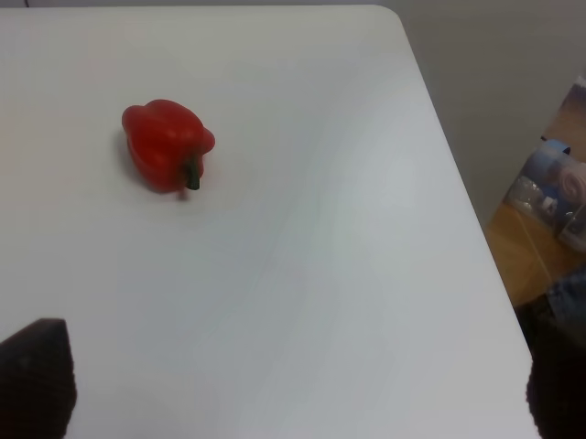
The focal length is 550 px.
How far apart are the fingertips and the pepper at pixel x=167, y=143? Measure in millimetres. 307 millimeters.
